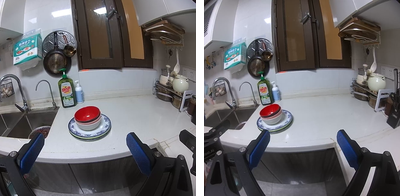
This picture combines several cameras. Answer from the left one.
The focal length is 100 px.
Q1. Guess how far the white bowl at [88, 126] is from the lens. In m, please.
A1. approximately 0.39m

Q2. Tell me how much more distant the pump bottle at [79, 93] is than the red bowl at [87, 114]. In m, please.
A2. approximately 0.24m

Q3. How far does the green dish soap bottle at [67, 93] lie from the point of view of this shot, in m?
A3. approximately 0.63m

Q4. Identify whichever of the double sink at [18, 122] and the surface at [9, 79] lies farther from the camera.
A4. the surface at [9, 79]

Q5. How far from the camera would you say the white counter at [135, 117] is, in m?
A5. approximately 0.52m

Q6. Estimate the true distance between the white counter at [135, 117] and the green dish soap bottle at [67, 93]. In m, please.
A6. approximately 0.44m

